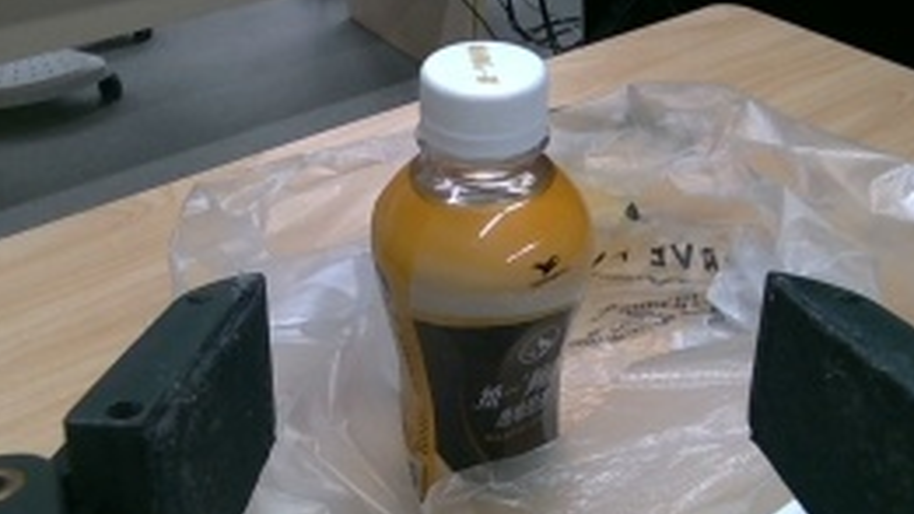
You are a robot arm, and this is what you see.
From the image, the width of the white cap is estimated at 2.7 centimeters.
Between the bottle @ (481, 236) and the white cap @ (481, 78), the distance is 3.6 centimeters.
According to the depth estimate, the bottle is 17.9 centimeters from the camera.
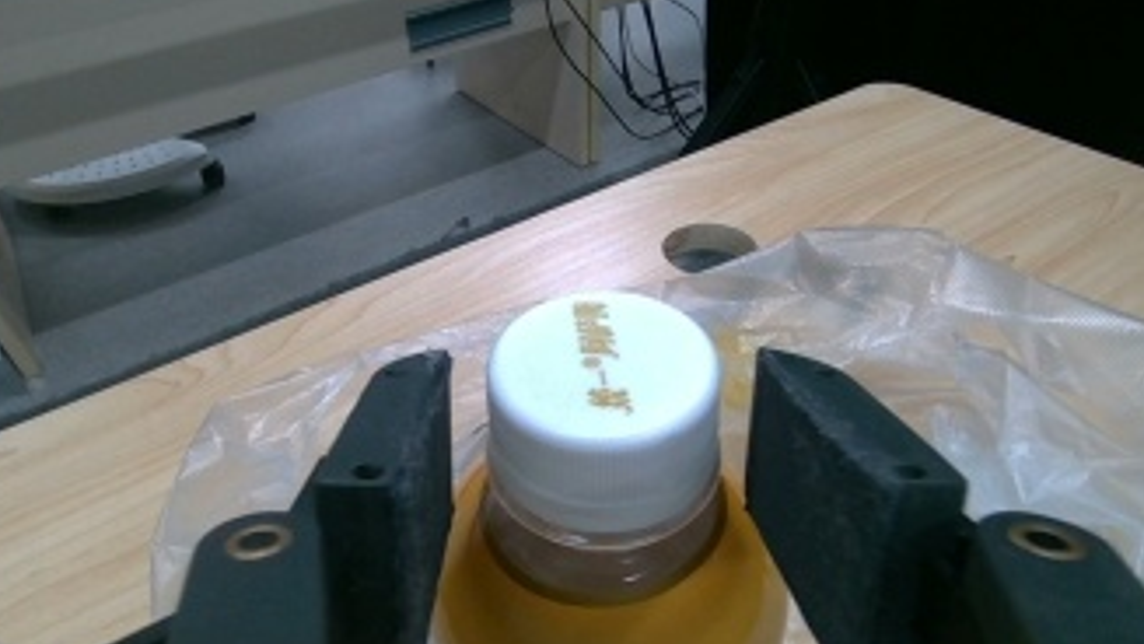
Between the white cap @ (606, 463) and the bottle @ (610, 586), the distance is 1.8 centimeters.
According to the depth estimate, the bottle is 8.4 centimeters from the camera.
